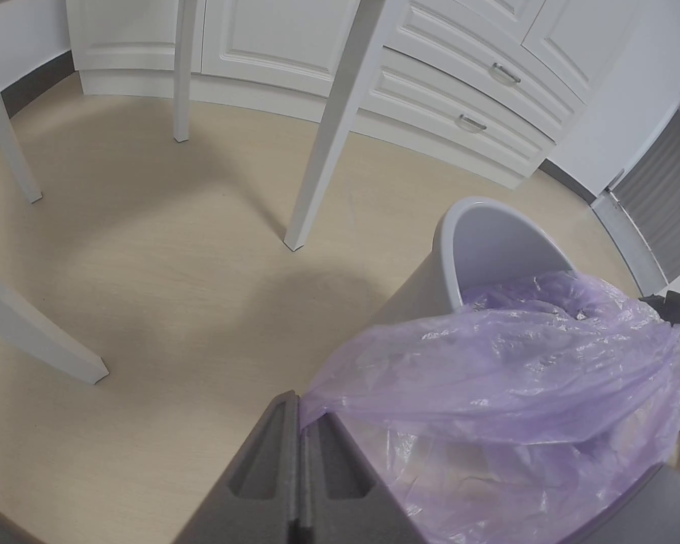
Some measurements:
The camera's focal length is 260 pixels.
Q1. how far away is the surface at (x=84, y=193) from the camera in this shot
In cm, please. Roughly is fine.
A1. Roughly 32 centimetres.

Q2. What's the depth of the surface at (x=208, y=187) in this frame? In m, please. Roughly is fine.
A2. Roughly 0.42 metres.

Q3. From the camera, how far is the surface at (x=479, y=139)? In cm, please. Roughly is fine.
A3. Roughly 77 centimetres.

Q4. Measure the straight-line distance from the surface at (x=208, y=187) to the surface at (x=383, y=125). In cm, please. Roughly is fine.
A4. Roughly 57 centimetres.

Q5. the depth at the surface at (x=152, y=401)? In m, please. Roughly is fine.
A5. Roughly 0.23 metres.

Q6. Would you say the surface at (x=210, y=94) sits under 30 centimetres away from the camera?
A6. No.

